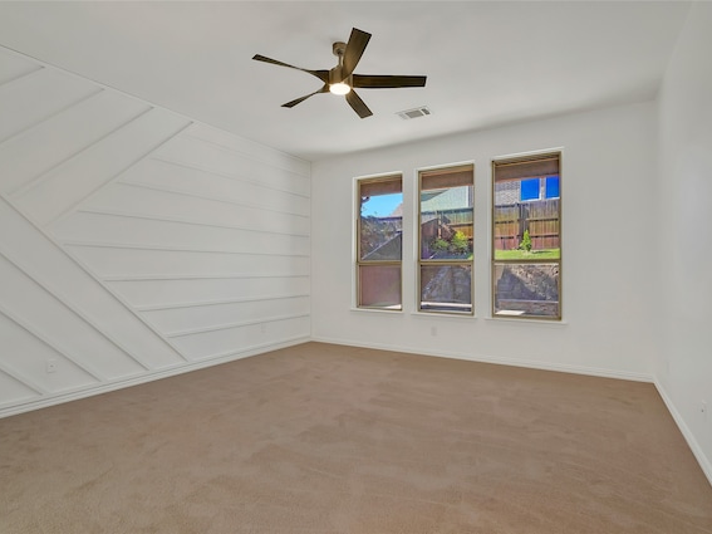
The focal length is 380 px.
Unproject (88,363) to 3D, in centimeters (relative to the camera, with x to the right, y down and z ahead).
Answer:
(-244, 89, 357)

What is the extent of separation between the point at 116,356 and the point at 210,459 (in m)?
2.04

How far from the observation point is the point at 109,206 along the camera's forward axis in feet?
12.3

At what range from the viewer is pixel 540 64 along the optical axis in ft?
10.3

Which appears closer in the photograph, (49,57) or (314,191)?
(49,57)

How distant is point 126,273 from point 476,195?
13.3 feet

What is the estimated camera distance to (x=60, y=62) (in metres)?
3.25

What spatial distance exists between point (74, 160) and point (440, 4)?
10.9 ft

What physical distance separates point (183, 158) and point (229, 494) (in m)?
3.61

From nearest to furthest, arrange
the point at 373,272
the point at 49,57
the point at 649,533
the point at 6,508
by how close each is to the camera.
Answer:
the point at 649,533, the point at 6,508, the point at 49,57, the point at 373,272

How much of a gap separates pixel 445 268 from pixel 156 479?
3942 mm

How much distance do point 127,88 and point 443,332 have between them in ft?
14.5

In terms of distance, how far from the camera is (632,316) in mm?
3857

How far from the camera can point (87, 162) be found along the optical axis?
357 cm

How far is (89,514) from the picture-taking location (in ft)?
6.10

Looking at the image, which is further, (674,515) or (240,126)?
(240,126)

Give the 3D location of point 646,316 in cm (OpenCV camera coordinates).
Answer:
(299, 51, 379)

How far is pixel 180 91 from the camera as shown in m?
3.72

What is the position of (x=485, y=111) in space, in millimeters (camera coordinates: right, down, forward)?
(1418, -1700, 4084)

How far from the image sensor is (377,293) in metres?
5.69

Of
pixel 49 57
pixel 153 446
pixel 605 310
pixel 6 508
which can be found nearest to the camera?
pixel 6 508

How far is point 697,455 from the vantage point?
222 centimetres

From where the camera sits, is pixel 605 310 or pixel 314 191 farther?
pixel 314 191
